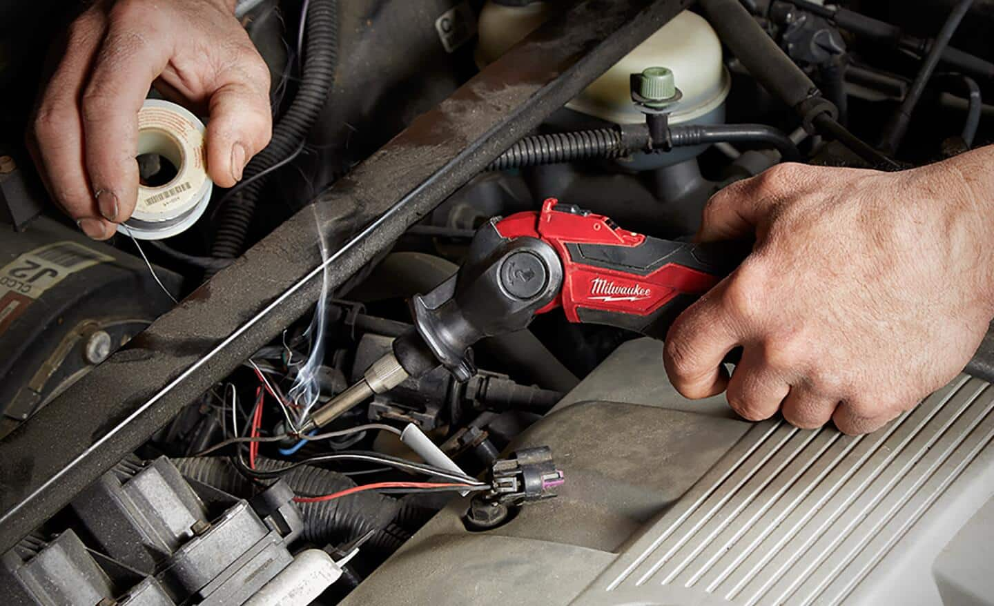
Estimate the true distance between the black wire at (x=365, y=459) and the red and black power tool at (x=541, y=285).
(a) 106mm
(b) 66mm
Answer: a
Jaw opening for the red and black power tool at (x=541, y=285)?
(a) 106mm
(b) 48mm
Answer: b
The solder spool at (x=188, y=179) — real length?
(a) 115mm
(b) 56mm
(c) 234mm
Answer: b
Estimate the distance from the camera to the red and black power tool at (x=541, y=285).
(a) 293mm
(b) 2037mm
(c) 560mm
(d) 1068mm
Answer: c
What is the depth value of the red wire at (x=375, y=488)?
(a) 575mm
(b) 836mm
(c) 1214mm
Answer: a
